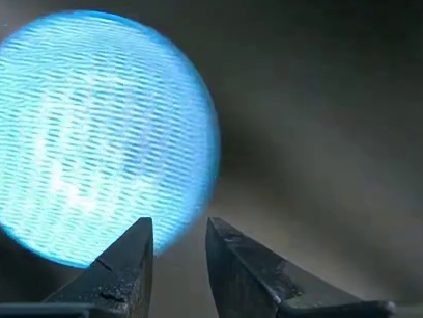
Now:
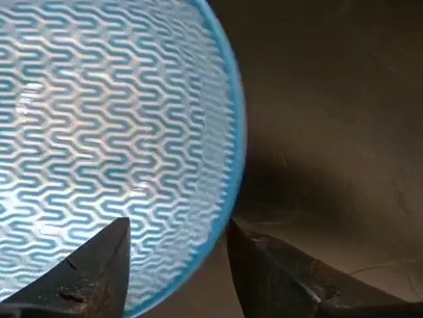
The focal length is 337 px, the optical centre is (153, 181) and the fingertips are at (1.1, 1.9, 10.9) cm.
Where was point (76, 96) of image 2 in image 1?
[106, 112]
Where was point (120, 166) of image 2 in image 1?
[134, 163]
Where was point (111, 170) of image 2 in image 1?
[127, 166]
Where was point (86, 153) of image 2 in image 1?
[111, 152]
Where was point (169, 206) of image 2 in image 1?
[168, 195]
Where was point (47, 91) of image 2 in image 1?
[86, 107]
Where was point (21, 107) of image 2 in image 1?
[68, 115]
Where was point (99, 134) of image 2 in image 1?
[120, 140]
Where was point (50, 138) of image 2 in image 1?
[87, 140]
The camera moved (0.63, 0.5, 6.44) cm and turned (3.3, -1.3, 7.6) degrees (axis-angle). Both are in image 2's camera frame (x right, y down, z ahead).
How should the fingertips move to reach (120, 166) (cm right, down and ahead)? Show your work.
Match in image 1: (134, 163)
Lens distortion: small
With the camera's turn undone = (134, 163) rotated by (-3.3, 1.3, -7.6) degrees = (141, 185)
Parallax in x = 141 - 120 = 21 px
Pixels from centre = 141 - 153 = -12 px
Depth = (focal length * move right - pixels from centre * move ahead) / parallax = (337 * 0.63 - (-12) * 6.44) / 21 = (212.31 - (-77.28)) / 21 = 289.59 / 21 = 13.8 cm
Right of the camera = (x - centre x) * depth / focal length = (120 - 153) * 13.8 / 337 = -1.4 cm
Down from the camera = (y - centre y) * depth / focal length = (166 - 181) * 13.8 / 337 = -0.6 cm
From the fingertips = (right, down, depth) - fingertips = (-1.4, -0.6, 13.8) - (1.1, 1.9, 10.9) = (-2.5, -2.5, 2.9) cm
Between the fingers? no
